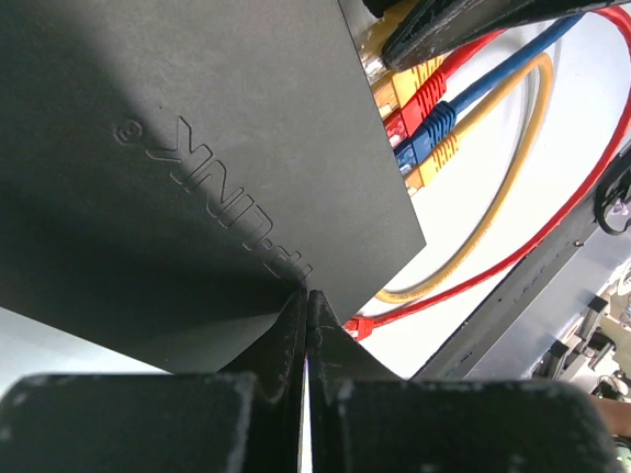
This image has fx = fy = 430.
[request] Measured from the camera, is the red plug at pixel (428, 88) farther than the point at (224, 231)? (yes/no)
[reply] Yes
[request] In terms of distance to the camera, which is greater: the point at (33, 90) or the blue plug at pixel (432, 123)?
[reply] The blue plug at pixel (432, 123)
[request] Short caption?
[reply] Gripper beside a black device with colourful network cables
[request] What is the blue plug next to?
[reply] Red and yellow plugs
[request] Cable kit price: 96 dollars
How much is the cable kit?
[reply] The cable kit costs 96 dollars.
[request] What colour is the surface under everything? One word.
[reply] White
